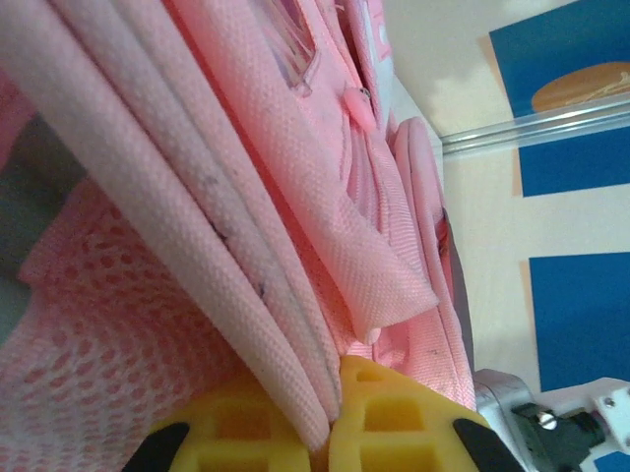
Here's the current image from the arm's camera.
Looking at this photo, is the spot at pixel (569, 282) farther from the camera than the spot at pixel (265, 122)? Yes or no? yes
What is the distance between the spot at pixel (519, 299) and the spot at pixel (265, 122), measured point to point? 71.0 centimeters
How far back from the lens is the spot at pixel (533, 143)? 70.0 centimeters
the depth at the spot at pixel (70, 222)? 6.4 centimeters
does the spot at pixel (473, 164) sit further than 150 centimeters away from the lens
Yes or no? no
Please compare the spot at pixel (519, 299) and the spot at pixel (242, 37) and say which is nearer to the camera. the spot at pixel (242, 37)
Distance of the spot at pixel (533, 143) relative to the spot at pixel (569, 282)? 25.7 centimeters
